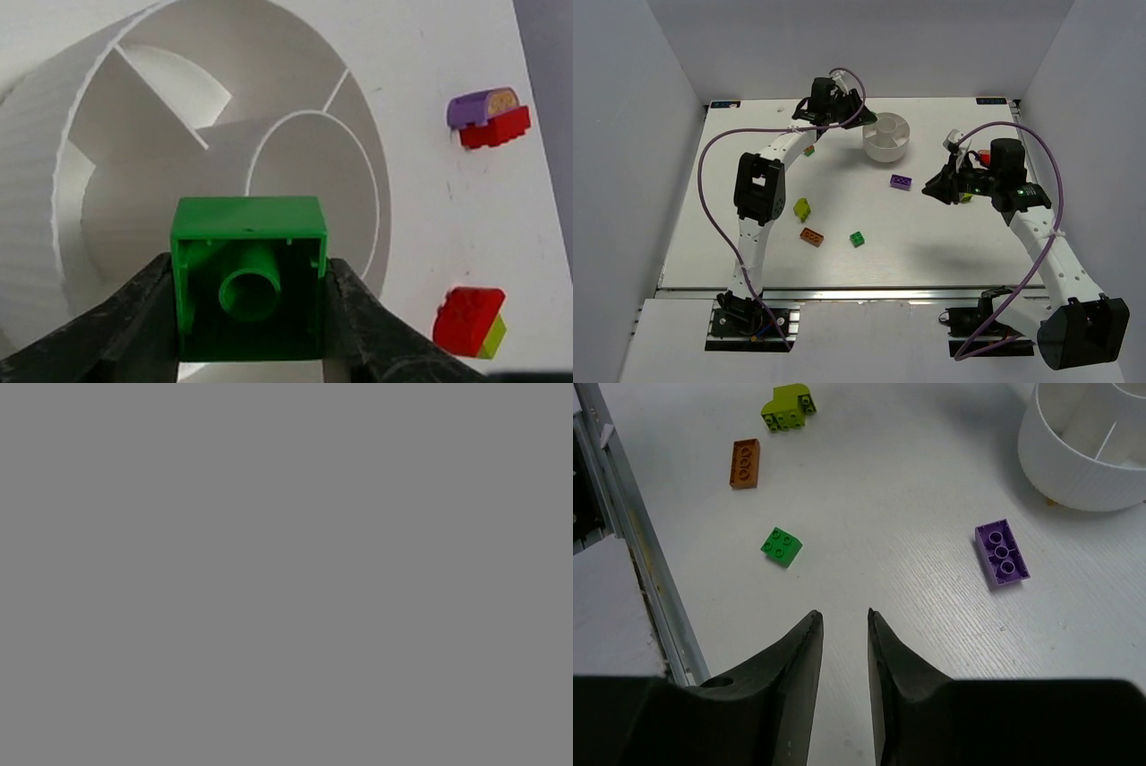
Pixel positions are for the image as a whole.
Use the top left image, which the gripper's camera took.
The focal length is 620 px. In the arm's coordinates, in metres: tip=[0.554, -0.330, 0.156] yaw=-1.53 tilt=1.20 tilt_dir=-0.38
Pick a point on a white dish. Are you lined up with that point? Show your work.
White dish: at (19, 196)
Spot straight below the gripper: (252, 270)
Offset right in the image ≈ -0.033 m
Offset up in the image ≈ 0.020 m
Image right, in the arm's axes = (cos(yaw), sin(yaw)) = (cos(-1.53), sin(-1.53)) = (0.041, -0.999)
Image up, in the arm's axes = (-sin(yaw), cos(yaw)) = (0.999, 0.041)
Move = offset right · image right + offset up · image up = -0.033 · (0.041, -0.999) + 0.020 · (0.999, 0.041) = (0.019, 0.034) m
New position = tip + move = (0.554, -0.330) + (0.019, 0.034) = (0.573, -0.296) m
Length of the move = √(0.019² + 0.034²) = 0.039 m
Lined up (within 0.02 m)? 0.039 ≥ 0.02, so no
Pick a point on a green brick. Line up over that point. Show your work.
Green brick: at (248, 231)
Spot straight below the gripper: (252, 270)
Offset right in the image ≈ -0.017 m
Offset up in the image ≈ 0.008 m
Image right, in the arm's axes = (cos(yaw), sin(yaw)) = (cos(-1.53), sin(-1.53)) = (0.041, -0.999)
Image up, in the arm's axes = (-sin(yaw), cos(yaw)) = (0.999, 0.041)
Move = offset right · image right + offset up · image up = -0.017 · (0.041, -0.999) + 0.008 · (0.999, 0.041) = (0.007, 0.017) m
New position = tip + move = (0.554, -0.330) + (0.007, 0.017) = (0.561, -0.313) m
Length of the move = √(0.007² + 0.017²) = 0.018 m
Already lined up (within 0.02 m)? 0.018 < 0.02, so yes
